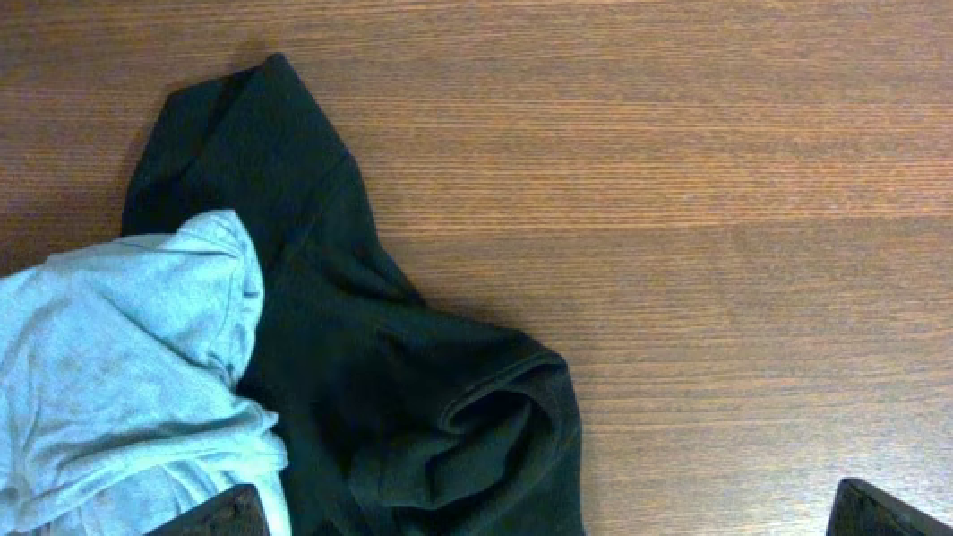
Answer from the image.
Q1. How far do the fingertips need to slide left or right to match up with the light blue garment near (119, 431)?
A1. left 17.7 cm

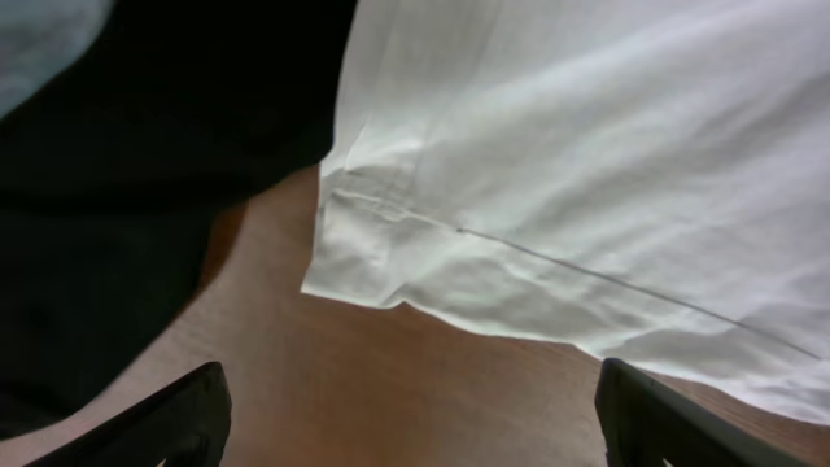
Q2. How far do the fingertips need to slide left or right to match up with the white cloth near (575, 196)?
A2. right 5.5 cm

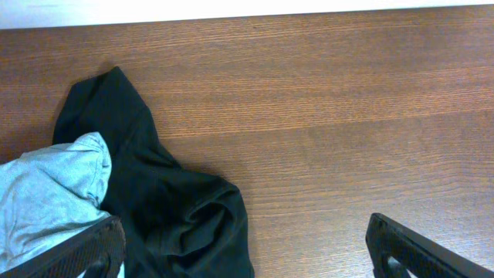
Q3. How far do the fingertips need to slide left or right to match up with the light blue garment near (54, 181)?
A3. left 18.8 cm

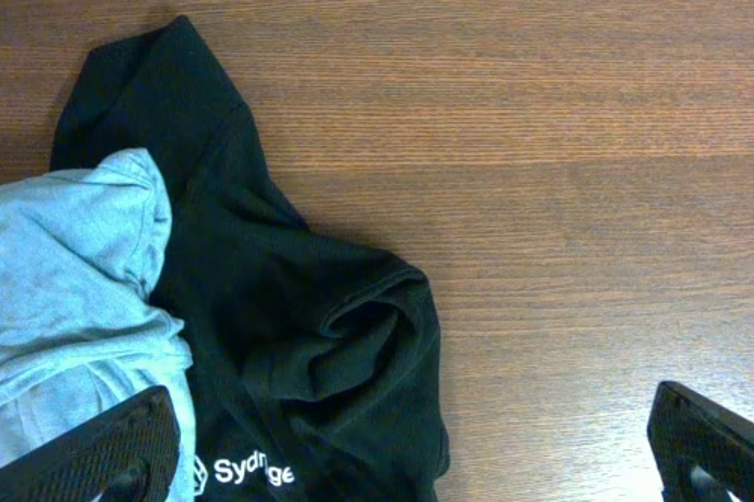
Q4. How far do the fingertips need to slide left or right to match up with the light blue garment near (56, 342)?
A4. left 17.4 cm

